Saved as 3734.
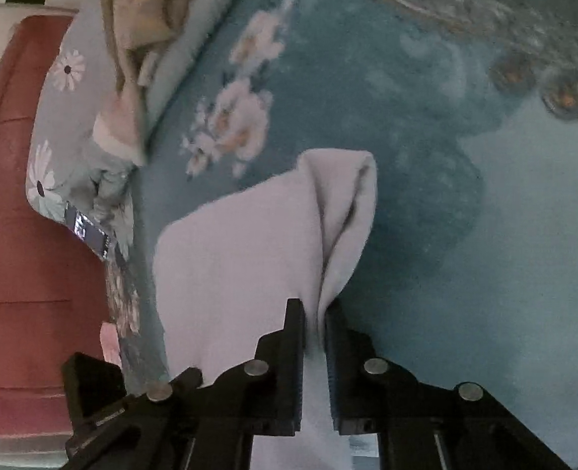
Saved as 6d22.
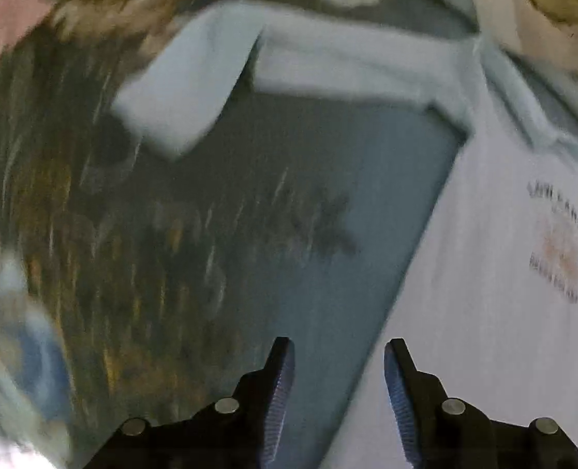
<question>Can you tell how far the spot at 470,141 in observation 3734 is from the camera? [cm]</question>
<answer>10.4 centimetres from the camera.</answer>
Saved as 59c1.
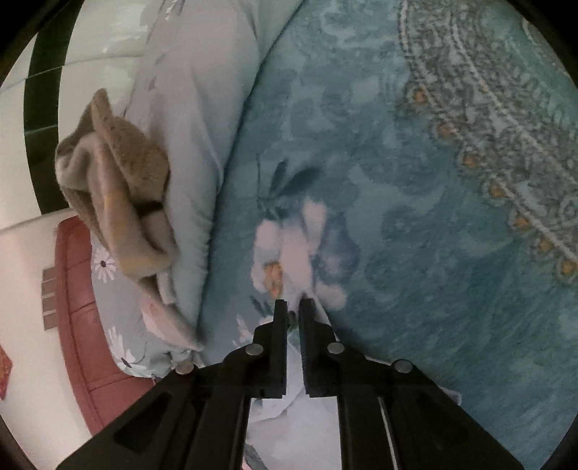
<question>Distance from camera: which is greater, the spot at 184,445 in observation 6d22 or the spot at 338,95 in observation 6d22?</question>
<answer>That would be the spot at 338,95 in observation 6d22.</answer>
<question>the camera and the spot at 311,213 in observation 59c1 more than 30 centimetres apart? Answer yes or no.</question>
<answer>No.</answer>
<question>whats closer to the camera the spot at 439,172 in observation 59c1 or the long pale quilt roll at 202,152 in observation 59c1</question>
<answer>Going with the spot at 439,172 in observation 59c1.</answer>
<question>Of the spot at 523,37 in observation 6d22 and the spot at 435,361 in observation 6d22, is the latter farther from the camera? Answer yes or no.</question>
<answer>No.</answer>
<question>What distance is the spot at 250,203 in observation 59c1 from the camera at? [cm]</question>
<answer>15.7 centimetres.</answer>
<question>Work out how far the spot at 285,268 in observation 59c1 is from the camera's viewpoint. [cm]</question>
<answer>I'd say 14.2 centimetres.</answer>
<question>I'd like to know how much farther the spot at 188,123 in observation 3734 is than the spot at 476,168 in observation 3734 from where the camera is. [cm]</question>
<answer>Just about 23.7 centimetres.</answer>
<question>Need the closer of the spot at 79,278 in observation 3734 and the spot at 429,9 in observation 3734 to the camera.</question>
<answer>The spot at 429,9 in observation 3734 is in front.</answer>
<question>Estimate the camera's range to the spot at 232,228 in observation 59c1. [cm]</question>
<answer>18.7 centimetres or so.</answer>
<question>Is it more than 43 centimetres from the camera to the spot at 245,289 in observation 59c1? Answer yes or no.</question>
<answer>No.</answer>
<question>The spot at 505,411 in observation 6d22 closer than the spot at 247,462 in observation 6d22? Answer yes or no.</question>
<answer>No.</answer>
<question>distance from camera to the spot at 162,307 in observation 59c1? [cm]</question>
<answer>The camera is 27.5 centimetres from the spot at 162,307 in observation 59c1.</answer>
